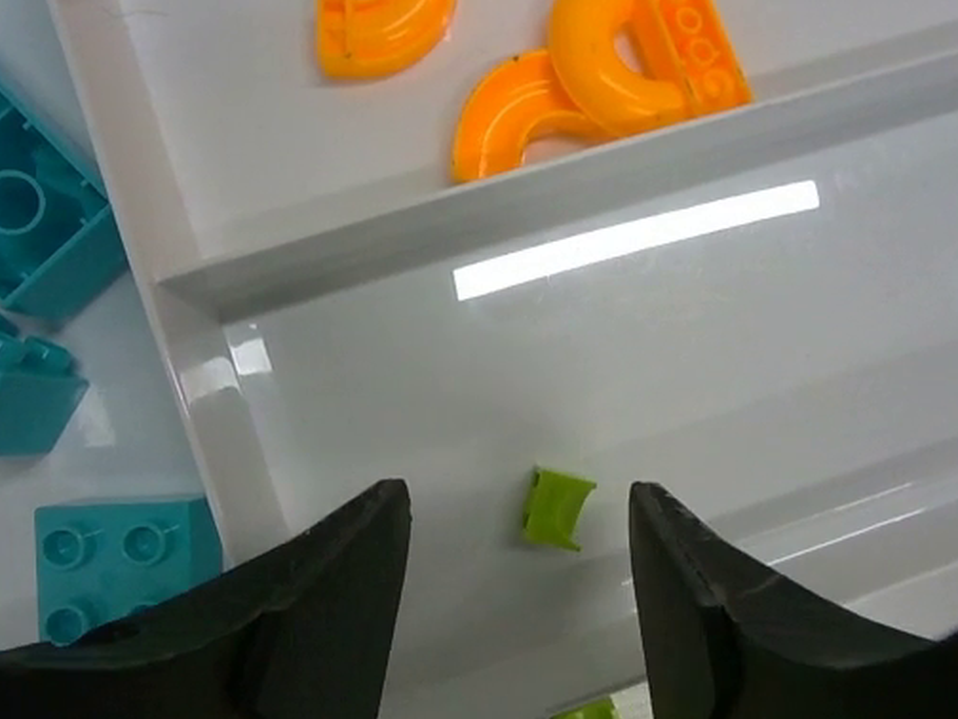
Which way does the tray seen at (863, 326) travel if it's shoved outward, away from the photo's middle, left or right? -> right
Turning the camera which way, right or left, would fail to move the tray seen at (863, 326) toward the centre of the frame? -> left
